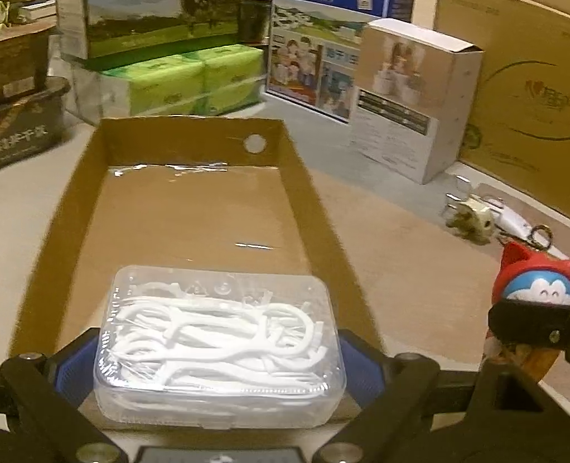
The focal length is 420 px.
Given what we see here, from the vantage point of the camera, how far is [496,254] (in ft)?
1.41

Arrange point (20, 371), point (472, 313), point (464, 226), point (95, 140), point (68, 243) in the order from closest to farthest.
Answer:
point (20, 371)
point (68, 243)
point (472, 313)
point (95, 140)
point (464, 226)

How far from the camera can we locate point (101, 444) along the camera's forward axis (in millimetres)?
57

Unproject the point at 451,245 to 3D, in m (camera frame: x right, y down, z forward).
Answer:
(0.183, 0.015, 0.430)

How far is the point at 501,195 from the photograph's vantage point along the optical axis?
541mm

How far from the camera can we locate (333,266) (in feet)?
1.03

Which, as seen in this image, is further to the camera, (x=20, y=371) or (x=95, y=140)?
(x=95, y=140)

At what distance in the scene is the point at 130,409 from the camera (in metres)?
0.11

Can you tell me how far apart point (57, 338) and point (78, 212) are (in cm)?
12.3

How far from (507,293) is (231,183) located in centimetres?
34.3

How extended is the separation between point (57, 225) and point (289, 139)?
0.26m

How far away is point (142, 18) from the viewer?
0.50 meters

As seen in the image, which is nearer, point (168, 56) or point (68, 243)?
point (68, 243)

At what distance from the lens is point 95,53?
1.550ft

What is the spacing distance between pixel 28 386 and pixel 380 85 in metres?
0.52

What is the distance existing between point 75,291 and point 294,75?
52.7 centimetres

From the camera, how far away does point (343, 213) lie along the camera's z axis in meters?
0.45

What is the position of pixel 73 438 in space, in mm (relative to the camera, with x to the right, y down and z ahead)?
(-34, 36, 57)

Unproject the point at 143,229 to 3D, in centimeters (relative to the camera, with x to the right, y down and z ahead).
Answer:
(-13.4, -0.2, 37.9)

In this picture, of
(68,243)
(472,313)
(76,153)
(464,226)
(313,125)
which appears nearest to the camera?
(68,243)

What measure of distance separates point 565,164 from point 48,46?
0.73 metres

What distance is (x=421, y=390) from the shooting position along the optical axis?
80 mm

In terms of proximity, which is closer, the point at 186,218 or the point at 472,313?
the point at 472,313
